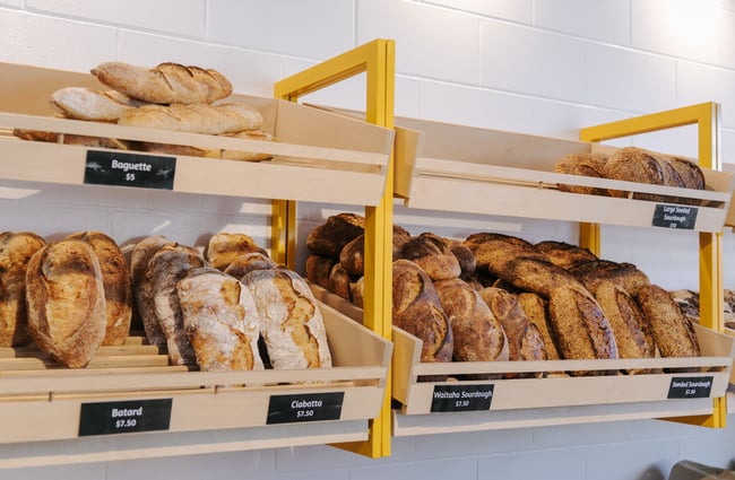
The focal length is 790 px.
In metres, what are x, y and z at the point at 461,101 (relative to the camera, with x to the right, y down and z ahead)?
(0.27, -0.39, 2.23)

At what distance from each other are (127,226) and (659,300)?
125 centimetres

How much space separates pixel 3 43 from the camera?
1638 mm

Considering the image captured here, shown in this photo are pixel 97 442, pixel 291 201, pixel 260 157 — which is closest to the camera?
pixel 97 442

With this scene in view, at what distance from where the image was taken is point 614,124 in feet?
7.61

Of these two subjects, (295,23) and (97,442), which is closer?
(97,442)

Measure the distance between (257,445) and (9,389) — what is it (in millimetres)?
419

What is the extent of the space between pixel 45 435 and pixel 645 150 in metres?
1.49

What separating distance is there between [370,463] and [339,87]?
97cm

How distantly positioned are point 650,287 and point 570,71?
0.81 m

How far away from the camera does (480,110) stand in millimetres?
2262

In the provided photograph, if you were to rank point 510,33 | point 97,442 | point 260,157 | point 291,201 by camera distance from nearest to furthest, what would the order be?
point 97,442
point 260,157
point 291,201
point 510,33

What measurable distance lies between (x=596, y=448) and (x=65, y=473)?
5.12 feet

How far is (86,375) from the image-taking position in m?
1.16

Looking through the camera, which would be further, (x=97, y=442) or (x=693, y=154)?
(x=693, y=154)

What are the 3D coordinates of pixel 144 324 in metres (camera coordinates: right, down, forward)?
(-0.43, 0.16, 1.52)

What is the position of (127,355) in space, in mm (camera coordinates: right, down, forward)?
(-441, 212, 1452)

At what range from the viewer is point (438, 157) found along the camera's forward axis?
206cm

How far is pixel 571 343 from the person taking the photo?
1.74 metres

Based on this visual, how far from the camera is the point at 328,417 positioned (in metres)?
1.37

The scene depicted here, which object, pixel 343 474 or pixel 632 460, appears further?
pixel 632 460

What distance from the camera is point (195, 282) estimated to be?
1.40m

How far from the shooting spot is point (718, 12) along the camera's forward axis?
273 cm
